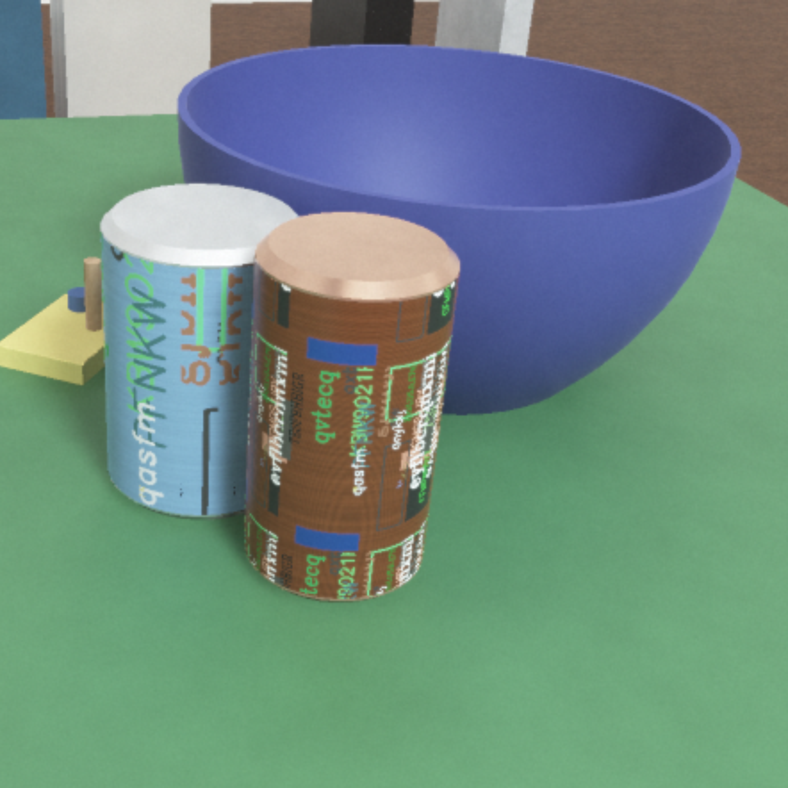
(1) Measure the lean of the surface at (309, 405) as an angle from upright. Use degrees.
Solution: around 0°
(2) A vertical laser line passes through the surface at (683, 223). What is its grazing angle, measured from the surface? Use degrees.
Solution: around 3°
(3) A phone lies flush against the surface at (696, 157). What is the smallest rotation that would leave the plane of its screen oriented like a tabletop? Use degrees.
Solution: around 83°
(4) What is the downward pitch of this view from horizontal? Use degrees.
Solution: around 28°
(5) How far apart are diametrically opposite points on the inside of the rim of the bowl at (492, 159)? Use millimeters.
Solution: around 242 millimeters
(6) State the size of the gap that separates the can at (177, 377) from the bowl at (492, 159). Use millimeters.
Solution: around 7 millimeters
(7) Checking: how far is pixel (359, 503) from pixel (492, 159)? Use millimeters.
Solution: around 332 millimeters
